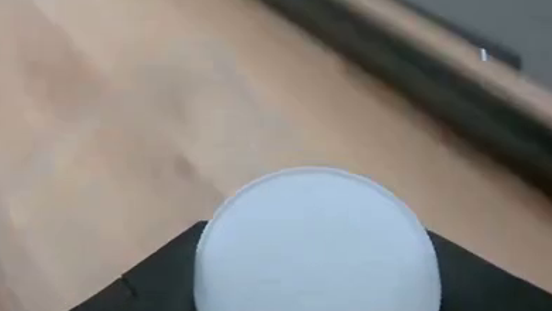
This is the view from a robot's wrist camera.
What distance is the surface at (372,297) from the camera at?
A. 6 inches
B. 2 inches
C. 3 inches
-> C
What distance is the surface at (261,290) from the camera at?
A. 6 inches
B. 3 inches
C. 2 inches
D. 12 inches
-> B
What distance is the surface at (88,85) from the camera at?
A. 11 inches
B. 18 inches
-> A
